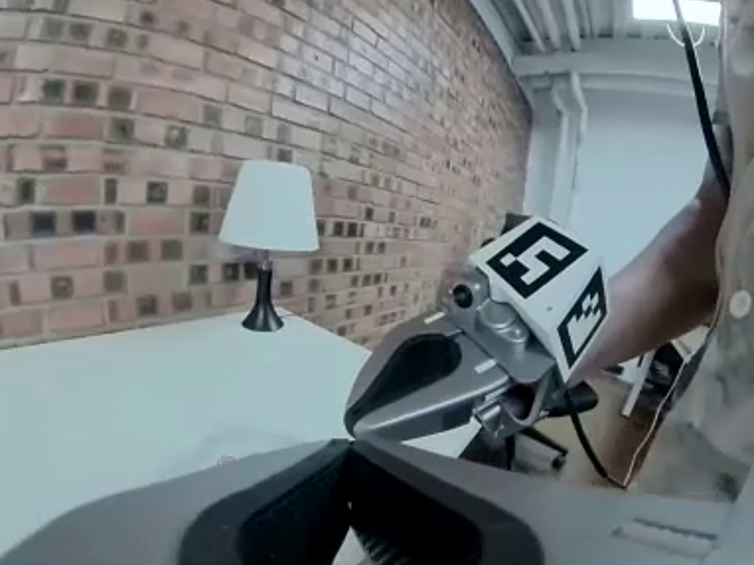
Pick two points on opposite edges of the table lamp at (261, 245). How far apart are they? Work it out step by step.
Physical span ≈ 17.7 cm
Endpoints: (227, 245), (318, 245)
Apparent span = 318 − 227 = 91 px
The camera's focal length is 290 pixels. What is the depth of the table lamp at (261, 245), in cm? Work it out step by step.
Depth = focal length × physical span / apparent span = 290 × 17.7 / 91 = 56.4 cm
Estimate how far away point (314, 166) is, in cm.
78.1
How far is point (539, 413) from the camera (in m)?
0.170
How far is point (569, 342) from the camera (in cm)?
15.0
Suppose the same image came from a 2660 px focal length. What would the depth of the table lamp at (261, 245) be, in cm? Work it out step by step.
Depth = focal length × physical span / apparent span = 2660 × 17.7 / 91 = 517.4 cm
